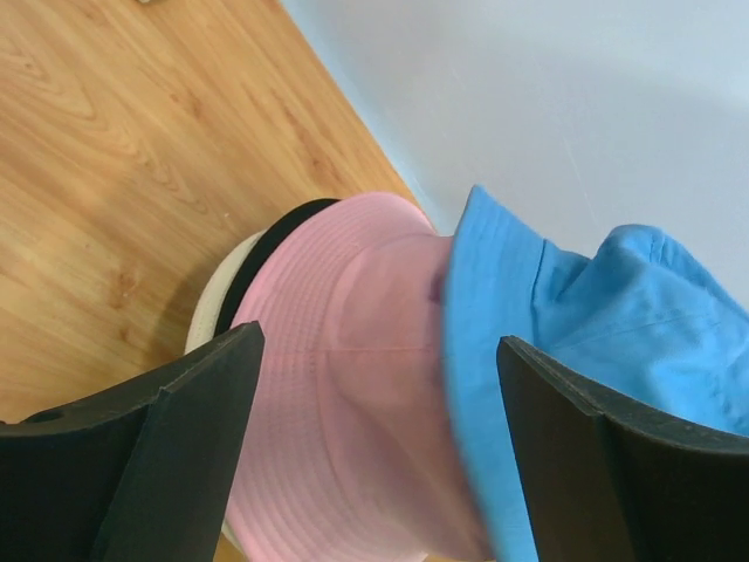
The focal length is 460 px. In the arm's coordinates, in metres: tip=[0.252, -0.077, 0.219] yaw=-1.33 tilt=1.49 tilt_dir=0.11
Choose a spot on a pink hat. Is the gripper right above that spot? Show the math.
Pink hat: pixel (349, 477)
Where the gripper would land: (62, 421)
Offset right in the picture ≈ 0.081 m
Offset up in the picture ≈ -0.026 m
Picture right, in the arm's axes = (cos(yaw), sin(yaw)) = (cos(-1.33), sin(-1.33)) = (0.238, -0.971)
Picture up, in the arm's axes = (-sin(yaw), cos(yaw)) = (0.971, 0.238)
Move = offset right × picture right + offset up × picture up = 0.081 × (0.238, -0.971) + (-0.026) × (0.971, 0.238) = (-0.006, -0.085) m
New position = tip + move = (0.252, -0.077) + (-0.006, -0.085) = (0.246, -0.162) m
Length of the move = √((-0.006)² + (-0.085)²) = 0.085 m
Lined up (within 0.02 m)? 0.085 ≥ 0.02, so no
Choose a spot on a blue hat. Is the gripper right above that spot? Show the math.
Blue hat: pixel (636, 316)
Where the gripper would land: (62, 421)
Offset right in the picture ≈ 0.086 m
Offset up in the picture ≈ 0.028 m
Picture right, in the arm's axes = (cos(yaw), sin(yaw)) = (cos(-1.33), sin(-1.33)) = (0.238, -0.971)
Picture up, in the arm's axes = (-sin(yaw), cos(yaw)) = (0.971, 0.238)
Move = offset right × picture right + offset up × picture up = 0.086 × (0.238, -0.971) + 0.028 × (0.971, 0.238) = (0.048, -0.077) m
New position = tip + move = (0.252, -0.077) + (0.048, -0.077) = (0.300, -0.154) m
Length of the move = √(0.048² + (-0.077)²) = 0.091 m
Lined up (within 0.02 m)? 0.091 ≥ 0.02, so no
